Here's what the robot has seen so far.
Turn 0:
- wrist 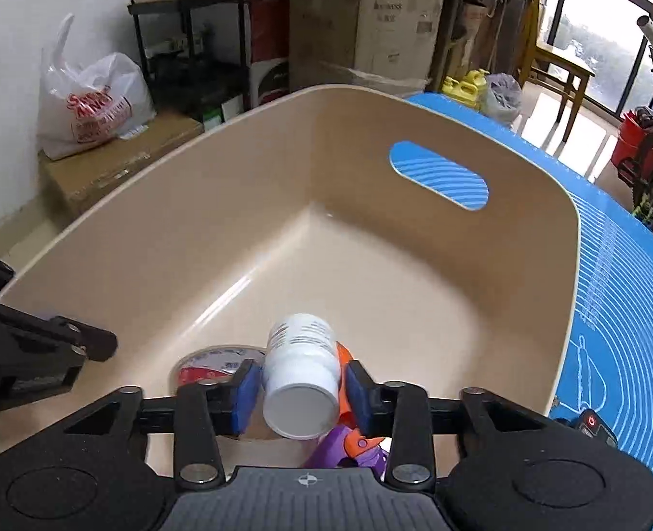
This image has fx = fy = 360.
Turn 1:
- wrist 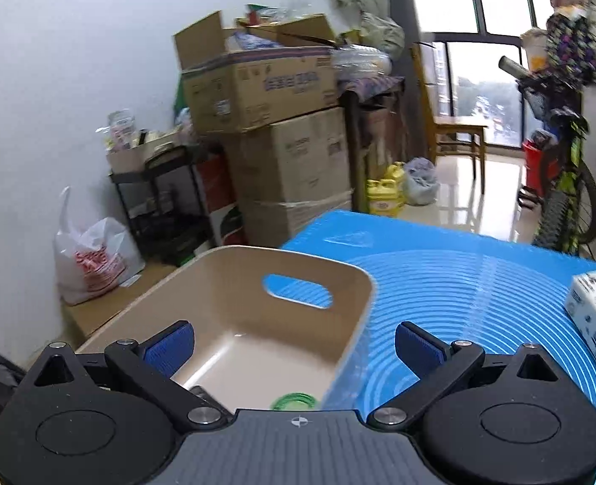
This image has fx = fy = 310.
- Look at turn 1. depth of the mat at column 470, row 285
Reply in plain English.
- It's roughly 39.8 centimeters from the lens.
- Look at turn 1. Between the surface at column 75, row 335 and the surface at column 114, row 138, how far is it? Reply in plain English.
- They're about 79.8 centimeters apart.
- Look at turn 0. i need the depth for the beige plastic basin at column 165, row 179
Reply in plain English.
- About 17.6 centimeters.
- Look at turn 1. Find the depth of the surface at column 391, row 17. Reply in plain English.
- Its depth is about 162.5 centimeters.
